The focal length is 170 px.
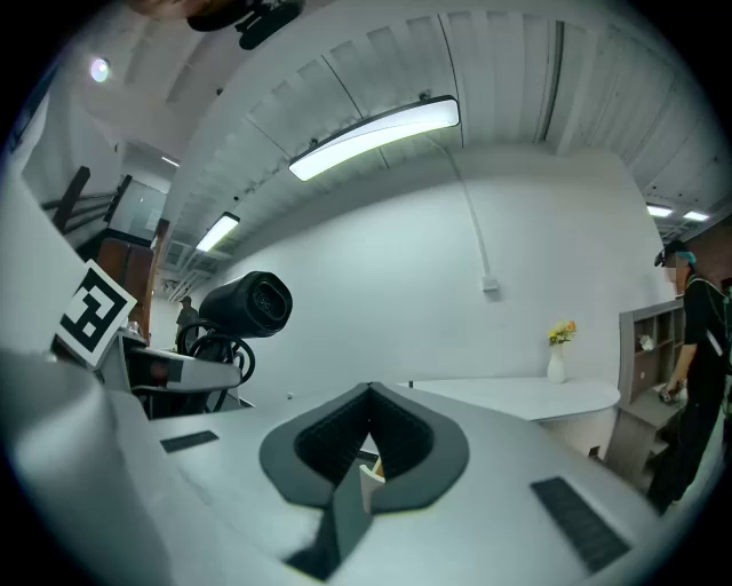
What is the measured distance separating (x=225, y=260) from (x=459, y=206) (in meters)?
3.974

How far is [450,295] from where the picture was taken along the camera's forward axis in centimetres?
105.5

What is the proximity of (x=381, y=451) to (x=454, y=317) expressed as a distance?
1.082 m

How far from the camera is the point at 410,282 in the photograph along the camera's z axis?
1190 millimetres

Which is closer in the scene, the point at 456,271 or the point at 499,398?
the point at 499,398

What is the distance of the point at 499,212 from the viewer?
0.969 meters

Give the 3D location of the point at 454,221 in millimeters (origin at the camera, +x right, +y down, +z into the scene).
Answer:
(626, -545, 1109)

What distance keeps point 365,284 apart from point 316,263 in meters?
0.607

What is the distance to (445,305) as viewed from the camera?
1.059m

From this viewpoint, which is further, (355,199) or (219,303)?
(355,199)

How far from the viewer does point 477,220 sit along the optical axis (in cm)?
103.5

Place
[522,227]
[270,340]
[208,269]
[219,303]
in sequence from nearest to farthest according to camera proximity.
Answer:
[219,303], [522,227], [270,340], [208,269]

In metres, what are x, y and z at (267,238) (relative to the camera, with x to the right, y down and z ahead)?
(-1.430, -0.834, 2.188)

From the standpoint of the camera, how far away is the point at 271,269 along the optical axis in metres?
1.981

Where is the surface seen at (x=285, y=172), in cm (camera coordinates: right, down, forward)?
(-83.2, -126.6, 142.8)

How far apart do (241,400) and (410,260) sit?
2848mm

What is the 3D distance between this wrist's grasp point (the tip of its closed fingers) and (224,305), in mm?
150

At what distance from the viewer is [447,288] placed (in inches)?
42.01

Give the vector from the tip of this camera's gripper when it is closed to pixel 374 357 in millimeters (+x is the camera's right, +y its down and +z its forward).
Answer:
(57, 386, 1107)

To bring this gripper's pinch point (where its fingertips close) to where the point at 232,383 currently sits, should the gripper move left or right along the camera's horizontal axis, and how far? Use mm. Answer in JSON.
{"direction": "left", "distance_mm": 130}

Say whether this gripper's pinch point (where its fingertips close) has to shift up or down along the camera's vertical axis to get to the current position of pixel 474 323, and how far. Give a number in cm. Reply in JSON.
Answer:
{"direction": "down", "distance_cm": 10.8}

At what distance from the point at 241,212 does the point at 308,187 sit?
106.3 cm

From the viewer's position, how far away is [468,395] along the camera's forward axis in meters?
0.683

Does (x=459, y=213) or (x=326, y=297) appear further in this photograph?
(x=326, y=297)

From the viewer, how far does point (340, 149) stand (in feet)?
3.070

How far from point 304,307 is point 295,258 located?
1.942ft

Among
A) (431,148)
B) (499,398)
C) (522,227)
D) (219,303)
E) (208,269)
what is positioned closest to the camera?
(219,303)
